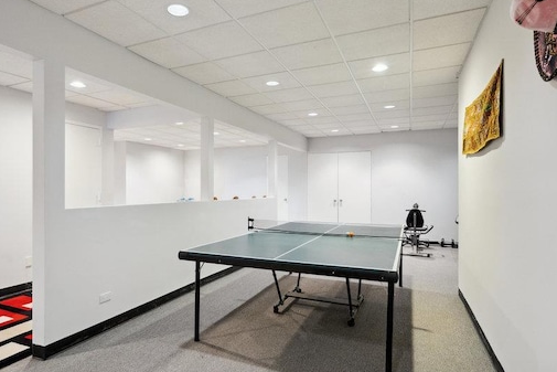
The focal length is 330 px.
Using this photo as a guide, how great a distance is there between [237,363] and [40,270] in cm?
161

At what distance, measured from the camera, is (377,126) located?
735cm

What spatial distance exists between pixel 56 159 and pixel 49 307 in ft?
3.66

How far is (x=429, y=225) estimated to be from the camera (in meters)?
7.82

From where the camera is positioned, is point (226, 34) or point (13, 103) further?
point (13, 103)

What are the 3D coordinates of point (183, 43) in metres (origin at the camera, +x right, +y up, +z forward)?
(-0.88, 1.32, 2.99)

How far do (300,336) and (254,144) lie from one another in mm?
6921

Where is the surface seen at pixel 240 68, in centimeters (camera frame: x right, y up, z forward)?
(-43, 131, 366)

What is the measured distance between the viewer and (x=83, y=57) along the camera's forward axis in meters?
2.66

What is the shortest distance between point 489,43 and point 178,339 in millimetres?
3368

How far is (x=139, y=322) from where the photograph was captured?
3.11 m

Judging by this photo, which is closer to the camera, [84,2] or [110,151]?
[84,2]

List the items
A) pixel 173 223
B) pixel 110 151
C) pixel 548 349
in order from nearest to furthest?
pixel 548 349 < pixel 173 223 < pixel 110 151

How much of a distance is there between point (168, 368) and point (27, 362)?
1.05 m

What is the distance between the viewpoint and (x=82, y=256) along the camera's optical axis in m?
2.70

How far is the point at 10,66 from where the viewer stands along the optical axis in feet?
10.6

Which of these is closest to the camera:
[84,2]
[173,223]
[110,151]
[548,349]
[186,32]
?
[548,349]

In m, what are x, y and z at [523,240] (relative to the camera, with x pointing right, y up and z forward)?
(1.31, -0.29, 1.89)

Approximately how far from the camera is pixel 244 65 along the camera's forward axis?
3.57 m

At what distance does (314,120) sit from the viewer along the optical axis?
659cm

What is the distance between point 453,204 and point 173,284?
6.48 meters

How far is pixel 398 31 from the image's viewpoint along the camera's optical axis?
286 centimetres
